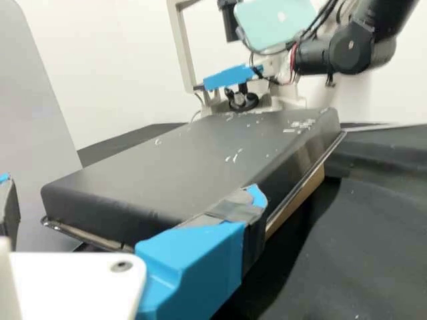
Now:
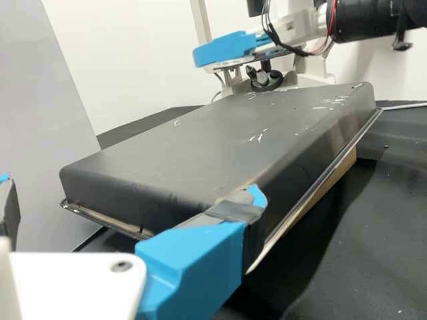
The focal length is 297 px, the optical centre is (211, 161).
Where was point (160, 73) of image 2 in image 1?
[141, 90]
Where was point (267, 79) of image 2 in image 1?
[244, 101]
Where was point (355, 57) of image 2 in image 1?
[324, 81]
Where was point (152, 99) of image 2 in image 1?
[132, 115]
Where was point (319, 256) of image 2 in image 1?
[289, 268]
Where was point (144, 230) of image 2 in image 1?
[125, 246]
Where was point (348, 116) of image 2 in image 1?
[314, 138]
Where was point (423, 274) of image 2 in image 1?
[380, 282]
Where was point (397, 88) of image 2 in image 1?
[363, 111]
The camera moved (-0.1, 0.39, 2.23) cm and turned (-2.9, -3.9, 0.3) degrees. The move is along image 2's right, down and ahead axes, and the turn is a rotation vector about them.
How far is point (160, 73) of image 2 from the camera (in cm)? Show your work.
In image 1: (141, 90)
Lens distortion: small
Corrected for the turn = (141, 90) rotated by (2.9, 3.9, -0.3) degrees = (161, 75)
Shift in y = 75 − 73 = 2 px, too small to triangulate
Estimated depth ≈ 123.0 cm
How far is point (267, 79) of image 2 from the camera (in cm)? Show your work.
In image 1: (244, 101)
Lens distortion: small
Corrected for the turn = (244, 101) rotated by (2.9, 3.9, -0.3) degrees = (265, 84)
Shift in y = 84 − 79 = 5 px, too small to triangulate
Estimated depth ≈ 63.2 cm
